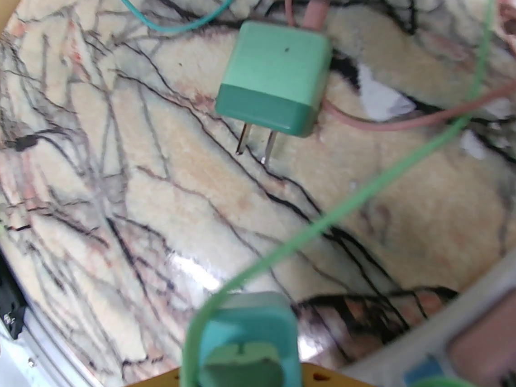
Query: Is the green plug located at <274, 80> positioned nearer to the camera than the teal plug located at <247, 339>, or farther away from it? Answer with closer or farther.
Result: Farther
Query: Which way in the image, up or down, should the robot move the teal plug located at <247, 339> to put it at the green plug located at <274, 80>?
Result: Up
